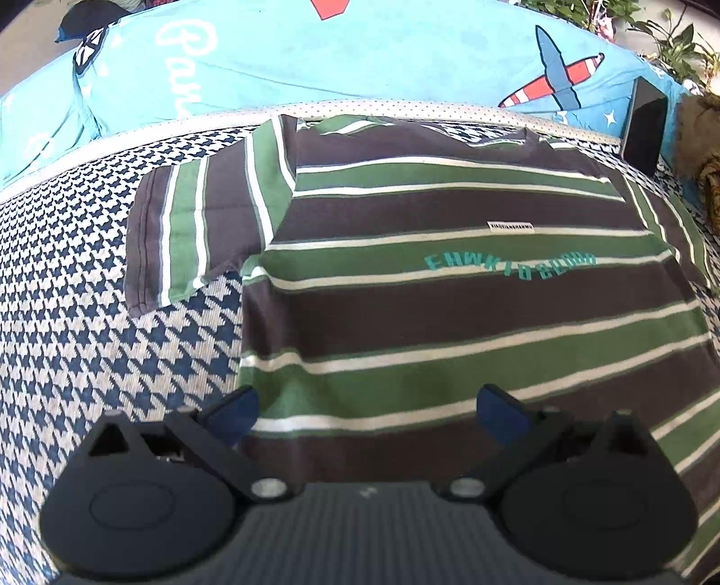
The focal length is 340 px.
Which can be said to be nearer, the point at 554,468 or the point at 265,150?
the point at 554,468

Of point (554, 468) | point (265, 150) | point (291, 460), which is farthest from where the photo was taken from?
point (265, 150)

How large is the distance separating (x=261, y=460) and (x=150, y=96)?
0.431 meters

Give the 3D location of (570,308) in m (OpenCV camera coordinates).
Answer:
(0.134, -0.001, 0.193)

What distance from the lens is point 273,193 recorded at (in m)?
0.236

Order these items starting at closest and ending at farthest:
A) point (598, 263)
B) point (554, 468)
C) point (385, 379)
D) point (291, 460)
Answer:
point (554, 468), point (291, 460), point (385, 379), point (598, 263)

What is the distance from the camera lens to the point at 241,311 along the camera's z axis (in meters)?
0.196

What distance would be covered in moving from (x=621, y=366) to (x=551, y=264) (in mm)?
88

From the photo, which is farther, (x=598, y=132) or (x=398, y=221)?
(x=598, y=132)

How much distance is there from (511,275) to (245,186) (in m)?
0.208

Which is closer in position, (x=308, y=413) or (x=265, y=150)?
(x=308, y=413)

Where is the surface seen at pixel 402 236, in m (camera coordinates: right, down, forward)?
(0.023, -0.050, 0.220)

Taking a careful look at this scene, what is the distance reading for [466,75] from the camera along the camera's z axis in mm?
326

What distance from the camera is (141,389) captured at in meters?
0.163

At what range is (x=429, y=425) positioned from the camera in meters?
0.154

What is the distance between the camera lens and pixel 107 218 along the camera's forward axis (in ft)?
0.773

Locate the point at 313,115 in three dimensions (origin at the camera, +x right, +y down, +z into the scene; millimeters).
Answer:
(-60, -215, 322)

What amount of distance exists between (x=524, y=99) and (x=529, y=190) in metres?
0.204

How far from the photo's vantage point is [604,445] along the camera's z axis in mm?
64

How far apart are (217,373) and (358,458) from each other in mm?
92

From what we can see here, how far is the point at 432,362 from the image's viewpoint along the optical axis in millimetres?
172

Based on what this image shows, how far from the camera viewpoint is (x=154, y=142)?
308 millimetres

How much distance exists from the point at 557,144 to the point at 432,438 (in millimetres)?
348
